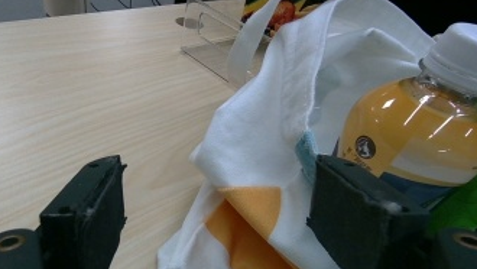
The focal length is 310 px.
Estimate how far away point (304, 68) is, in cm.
16.0
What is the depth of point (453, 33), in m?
0.123
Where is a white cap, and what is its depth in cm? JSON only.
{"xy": [460, 61], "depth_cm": 12.1}
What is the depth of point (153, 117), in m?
0.325
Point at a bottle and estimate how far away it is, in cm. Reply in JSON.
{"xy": [415, 138], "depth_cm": 13.4}
